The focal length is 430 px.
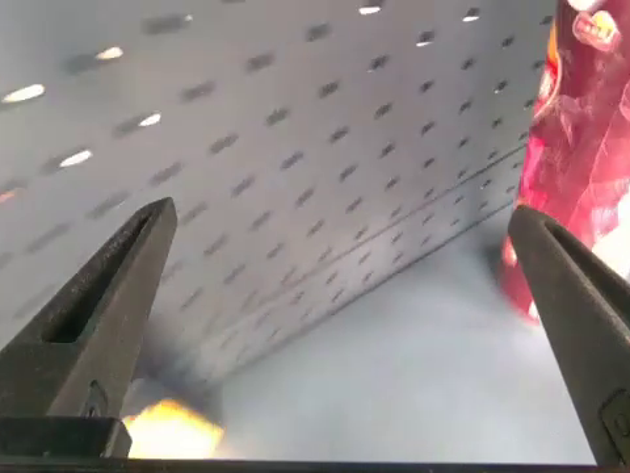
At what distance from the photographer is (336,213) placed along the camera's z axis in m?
0.211

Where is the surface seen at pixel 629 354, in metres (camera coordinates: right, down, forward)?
(0.054, 0.020, 0.074)

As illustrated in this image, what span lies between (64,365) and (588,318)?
0.097 m

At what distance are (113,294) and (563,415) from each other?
240 millimetres

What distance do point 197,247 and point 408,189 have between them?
0.116 meters

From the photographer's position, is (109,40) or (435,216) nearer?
(109,40)

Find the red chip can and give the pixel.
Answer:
(624, 118)

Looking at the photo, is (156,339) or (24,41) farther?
(156,339)

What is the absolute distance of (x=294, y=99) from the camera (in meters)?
0.156

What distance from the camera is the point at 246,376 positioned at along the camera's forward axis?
0.270m

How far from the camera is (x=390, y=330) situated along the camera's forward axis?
273 millimetres

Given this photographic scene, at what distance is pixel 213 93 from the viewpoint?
13.9 cm

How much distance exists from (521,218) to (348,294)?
0.166 m

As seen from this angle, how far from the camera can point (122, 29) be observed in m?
0.114

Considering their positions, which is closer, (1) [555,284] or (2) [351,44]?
(1) [555,284]

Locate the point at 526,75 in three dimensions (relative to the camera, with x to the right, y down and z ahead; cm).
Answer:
(11.2, -8.5, 22.7)

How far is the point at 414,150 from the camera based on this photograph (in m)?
0.212

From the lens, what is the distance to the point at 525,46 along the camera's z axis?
0.210m
